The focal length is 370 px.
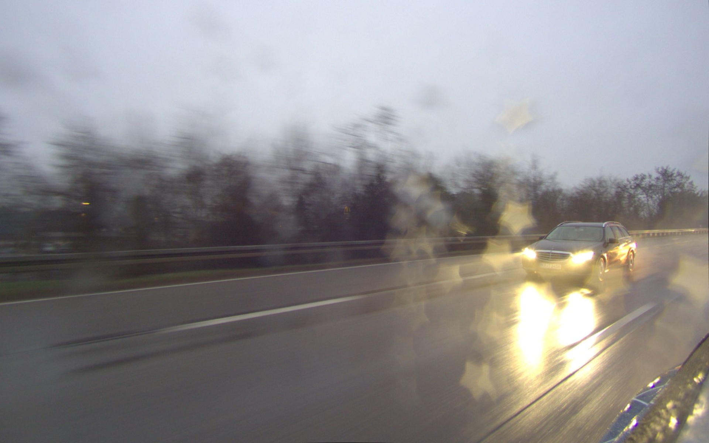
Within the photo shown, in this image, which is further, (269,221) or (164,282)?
(269,221)

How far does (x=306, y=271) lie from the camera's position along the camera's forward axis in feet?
33.6

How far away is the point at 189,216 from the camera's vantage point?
11632mm

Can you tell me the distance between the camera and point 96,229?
1037 centimetres

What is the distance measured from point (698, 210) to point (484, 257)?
6813 cm

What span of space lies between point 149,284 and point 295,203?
6.91m

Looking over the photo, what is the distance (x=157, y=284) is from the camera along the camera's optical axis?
8216 millimetres

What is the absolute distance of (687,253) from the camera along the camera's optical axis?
16.8 meters

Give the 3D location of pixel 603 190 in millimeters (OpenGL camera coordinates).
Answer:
(28215, 2890, -40684)

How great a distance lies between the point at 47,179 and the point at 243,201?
572cm

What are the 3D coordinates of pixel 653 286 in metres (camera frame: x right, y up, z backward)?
(6.90, -1.52, -8.35)

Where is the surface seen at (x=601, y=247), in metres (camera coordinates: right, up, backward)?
(6.26, -0.71, -9.11)

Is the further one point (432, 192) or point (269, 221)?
point (432, 192)

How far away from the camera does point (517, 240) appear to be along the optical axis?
24.0 m

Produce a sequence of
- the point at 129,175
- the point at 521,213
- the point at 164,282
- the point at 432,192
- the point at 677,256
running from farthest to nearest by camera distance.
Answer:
the point at 521,213, the point at 432,192, the point at 677,256, the point at 129,175, the point at 164,282

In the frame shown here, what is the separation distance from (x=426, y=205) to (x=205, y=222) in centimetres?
1309

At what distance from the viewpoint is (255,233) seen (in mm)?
12798

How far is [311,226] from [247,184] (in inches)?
162

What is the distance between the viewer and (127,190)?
1080 centimetres

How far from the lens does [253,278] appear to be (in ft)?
29.8

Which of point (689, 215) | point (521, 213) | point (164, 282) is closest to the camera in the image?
point (164, 282)

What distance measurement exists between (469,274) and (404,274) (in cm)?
187

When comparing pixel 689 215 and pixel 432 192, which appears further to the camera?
pixel 689 215
